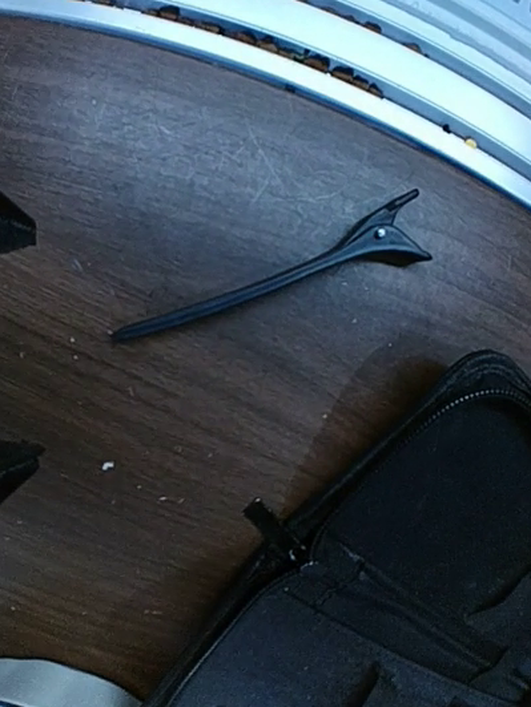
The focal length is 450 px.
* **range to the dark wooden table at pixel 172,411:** 15.8 cm
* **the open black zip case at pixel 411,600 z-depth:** 16.3 cm
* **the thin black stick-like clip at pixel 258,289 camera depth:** 15.2 cm
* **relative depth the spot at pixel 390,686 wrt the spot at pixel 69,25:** 2.4 cm
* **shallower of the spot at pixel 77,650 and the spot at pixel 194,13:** the spot at pixel 194,13
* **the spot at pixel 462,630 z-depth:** 16.8 cm
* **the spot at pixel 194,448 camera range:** 16.0 cm
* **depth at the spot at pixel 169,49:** 14.4 cm
